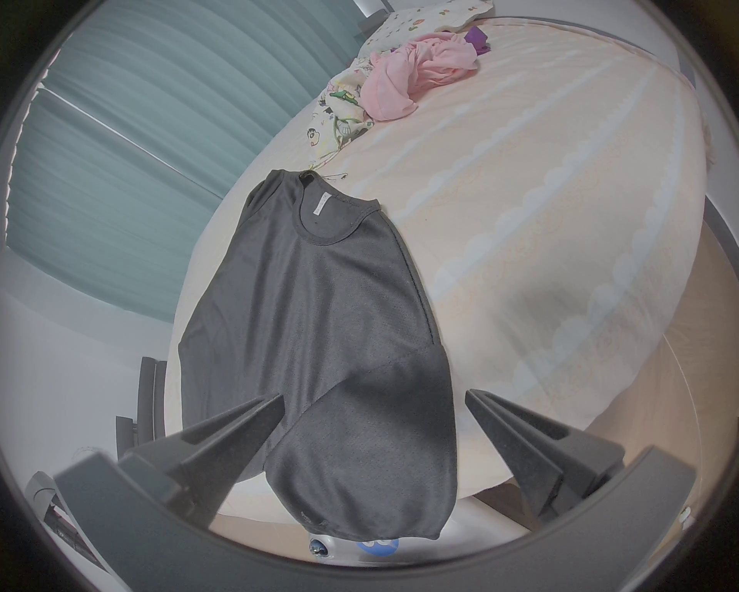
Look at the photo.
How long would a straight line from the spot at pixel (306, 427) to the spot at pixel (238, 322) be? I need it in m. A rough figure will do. Estimated: 0.20 metres.
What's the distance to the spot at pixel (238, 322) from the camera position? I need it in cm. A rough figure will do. Estimated at 26 centimetres.
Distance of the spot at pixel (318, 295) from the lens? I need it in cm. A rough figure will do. 18 centimetres, roughly.
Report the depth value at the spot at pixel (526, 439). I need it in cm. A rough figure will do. It's 4 centimetres away.
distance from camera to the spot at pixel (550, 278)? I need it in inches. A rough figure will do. It's roughly 4 inches from the lens.
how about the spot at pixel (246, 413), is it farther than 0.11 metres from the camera no
